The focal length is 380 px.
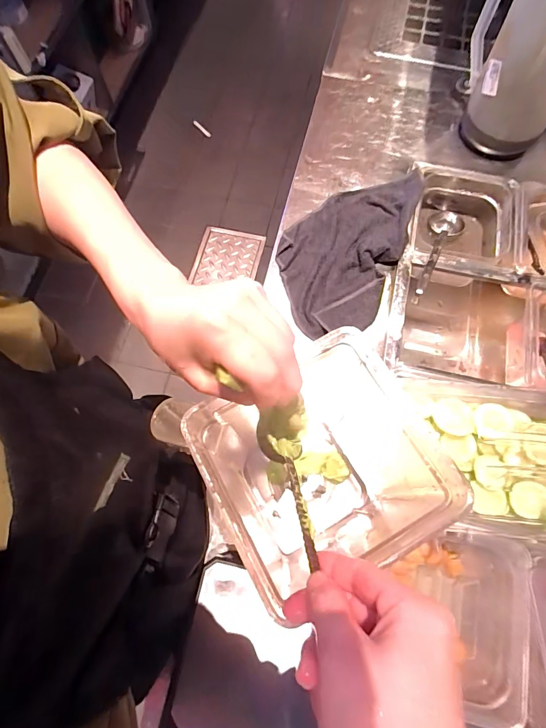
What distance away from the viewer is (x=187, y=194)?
5.721ft

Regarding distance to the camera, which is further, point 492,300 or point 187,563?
point 492,300

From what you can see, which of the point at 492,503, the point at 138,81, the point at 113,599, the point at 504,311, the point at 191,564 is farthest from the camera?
the point at 138,81

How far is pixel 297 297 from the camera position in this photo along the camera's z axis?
0.537 m

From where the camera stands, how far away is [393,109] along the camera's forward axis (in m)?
0.659

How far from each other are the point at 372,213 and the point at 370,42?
396 mm

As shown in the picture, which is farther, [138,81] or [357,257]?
[138,81]

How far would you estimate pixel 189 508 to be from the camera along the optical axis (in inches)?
15.23

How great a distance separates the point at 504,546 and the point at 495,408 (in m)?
0.158

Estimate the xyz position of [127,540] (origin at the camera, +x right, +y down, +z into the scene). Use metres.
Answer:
(-0.094, 0.114, 0.247)

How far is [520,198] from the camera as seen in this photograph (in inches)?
22.62

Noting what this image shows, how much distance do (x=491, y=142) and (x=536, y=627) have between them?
0.652m

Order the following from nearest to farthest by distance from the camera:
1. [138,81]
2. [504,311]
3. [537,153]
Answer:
[537,153], [504,311], [138,81]

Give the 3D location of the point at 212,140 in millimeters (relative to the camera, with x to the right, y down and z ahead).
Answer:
(-271, -992, 1703)

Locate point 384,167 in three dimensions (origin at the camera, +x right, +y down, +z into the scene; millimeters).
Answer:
(178, -315, 615)

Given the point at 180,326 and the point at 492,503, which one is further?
the point at 492,503

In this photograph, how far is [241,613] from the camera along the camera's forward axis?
1.215ft

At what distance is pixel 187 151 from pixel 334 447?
1.693 meters

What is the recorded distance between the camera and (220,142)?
1710 mm

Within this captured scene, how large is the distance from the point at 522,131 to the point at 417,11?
391 mm

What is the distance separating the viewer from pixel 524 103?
538 millimetres

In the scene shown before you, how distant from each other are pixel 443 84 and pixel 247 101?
1360 millimetres

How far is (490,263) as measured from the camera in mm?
543
